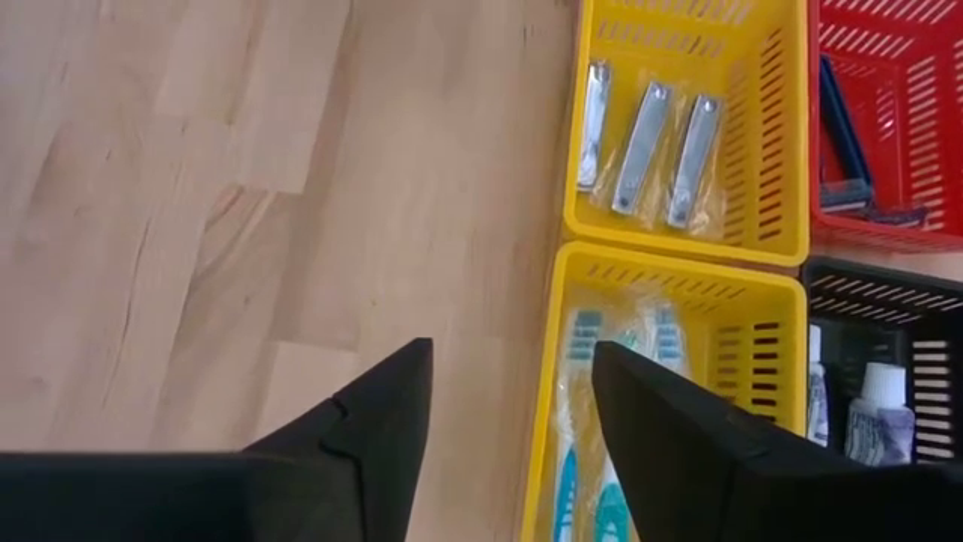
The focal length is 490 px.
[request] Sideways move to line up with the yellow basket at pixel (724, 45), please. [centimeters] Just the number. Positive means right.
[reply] 13.3
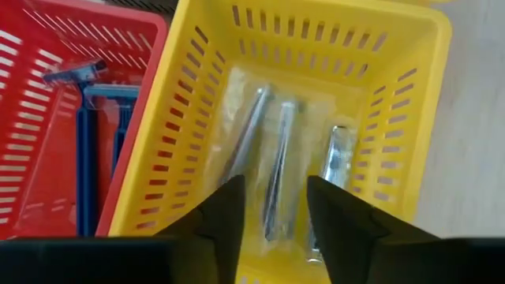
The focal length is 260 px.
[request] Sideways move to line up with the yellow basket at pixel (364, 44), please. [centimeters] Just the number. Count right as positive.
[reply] 4.2
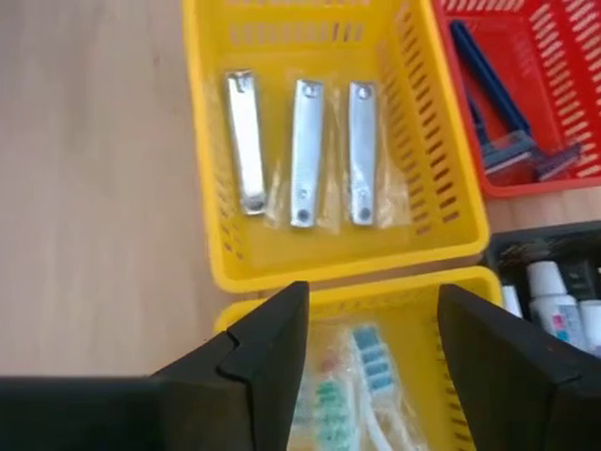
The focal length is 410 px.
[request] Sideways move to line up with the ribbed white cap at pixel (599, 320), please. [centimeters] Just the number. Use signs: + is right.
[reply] 12.0
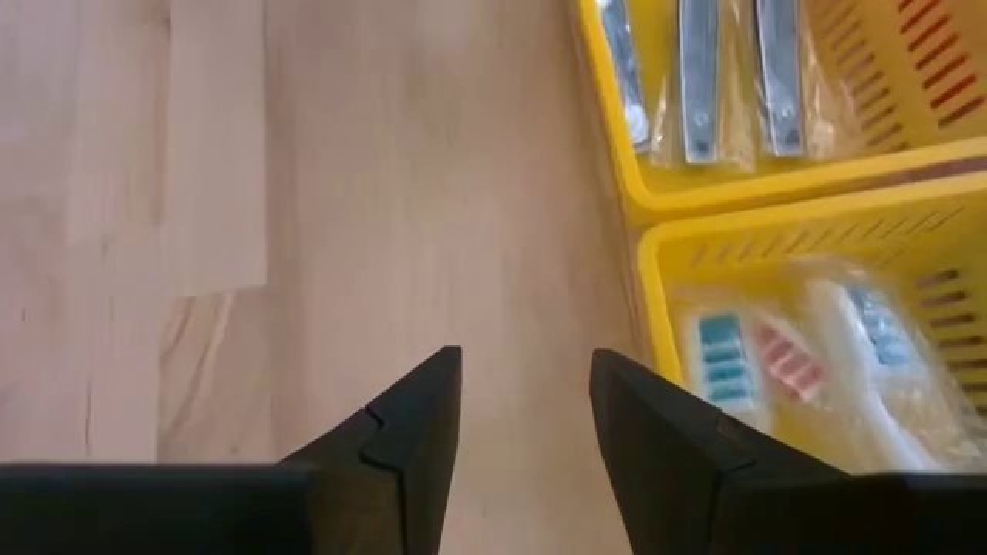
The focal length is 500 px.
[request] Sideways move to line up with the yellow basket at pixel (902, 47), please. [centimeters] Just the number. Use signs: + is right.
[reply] 12.6
